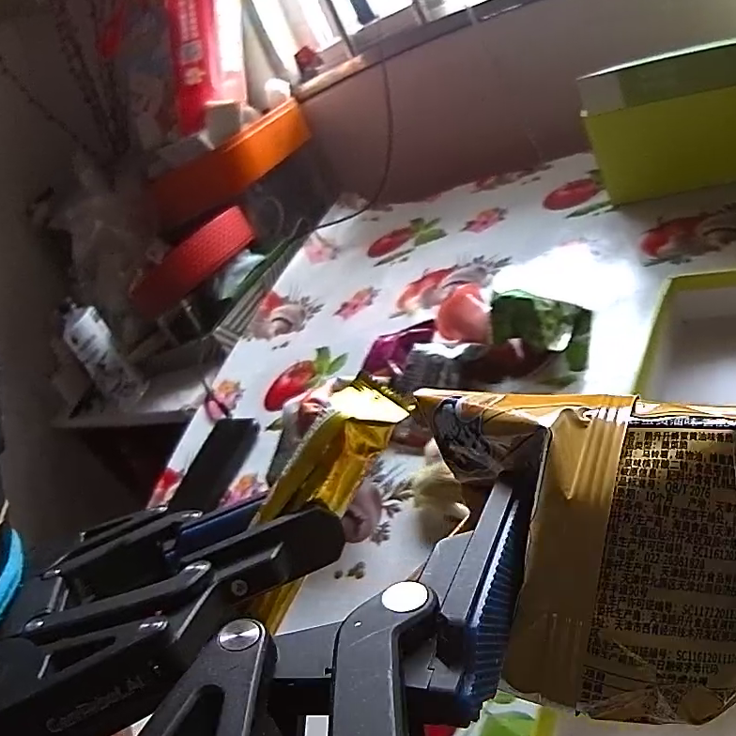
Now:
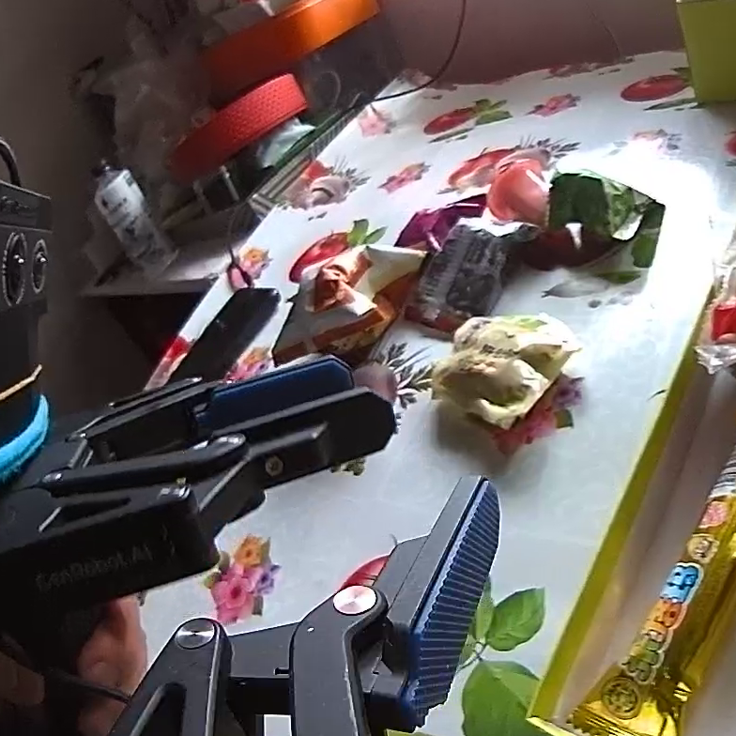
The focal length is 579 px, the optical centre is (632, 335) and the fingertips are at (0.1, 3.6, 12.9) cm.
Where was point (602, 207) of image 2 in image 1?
[536, 323]
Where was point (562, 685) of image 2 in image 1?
[556, 718]
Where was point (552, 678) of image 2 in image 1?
[547, 714]
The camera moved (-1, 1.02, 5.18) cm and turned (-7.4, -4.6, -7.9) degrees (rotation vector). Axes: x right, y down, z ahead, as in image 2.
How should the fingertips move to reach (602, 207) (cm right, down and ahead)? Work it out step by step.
In image 1: (536, 323)
Lens distortion: too large to triangulate
Depth ≈ 33.0 cm
Right of the camera = (x - centre x) · depth / focal length = (602 - 632) · 33.0 / 579 = -1.7 cm
Down from the camera = (y - centre y) · depth / focal length = (207 - 335) · 33.0 / 579 = -7.3 cm
From the fingertips = (right, down, depth) - fingertips = (-1.7, -7.3, 33.0) - (0.1, 3.6, 12.9) = (-1.8, -10.9, 20.1) cm
Between the fingers? no
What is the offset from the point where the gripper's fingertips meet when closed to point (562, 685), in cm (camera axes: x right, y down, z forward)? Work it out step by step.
In image 1: (556, 718)
Lens distortion: too large to triangulate
Depth ≈ 15.4 cm
Right of the camera ≈ -2.2 cm
Down from the camera ≈ 10.8 cm
From the fingertips = (right, down, depth) - fingertips = (-2.2, 10.8, 15.4) - (0.1, 3.6, 12.9) = (-2.3, 7.2, 2.5) cm
Between the fingers? no
